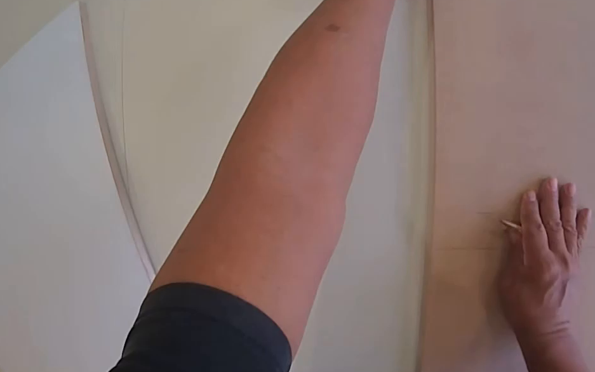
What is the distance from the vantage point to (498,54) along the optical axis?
366 millimetres

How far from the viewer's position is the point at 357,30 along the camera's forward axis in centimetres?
26.5

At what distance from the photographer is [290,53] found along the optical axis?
0.261 meters

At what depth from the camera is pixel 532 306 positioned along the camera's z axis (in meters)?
0.320

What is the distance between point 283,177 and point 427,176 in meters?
0.227

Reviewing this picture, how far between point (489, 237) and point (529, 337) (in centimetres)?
11.7

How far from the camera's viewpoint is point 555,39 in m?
0.350

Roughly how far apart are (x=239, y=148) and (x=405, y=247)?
24.1cm

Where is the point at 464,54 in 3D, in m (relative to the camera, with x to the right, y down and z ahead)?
(0.175, -0.142, 0.373)

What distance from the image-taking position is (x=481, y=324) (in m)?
0.379

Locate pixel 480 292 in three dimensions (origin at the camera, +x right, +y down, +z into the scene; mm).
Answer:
(195, 115, 377)

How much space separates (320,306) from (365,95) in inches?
9.97

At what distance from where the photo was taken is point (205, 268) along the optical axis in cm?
18.5

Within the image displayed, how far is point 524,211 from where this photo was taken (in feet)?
1.165

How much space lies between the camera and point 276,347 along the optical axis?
0.182 m

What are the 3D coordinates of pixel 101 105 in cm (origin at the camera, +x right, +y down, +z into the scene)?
(-26.9, -10.8, 47.5)
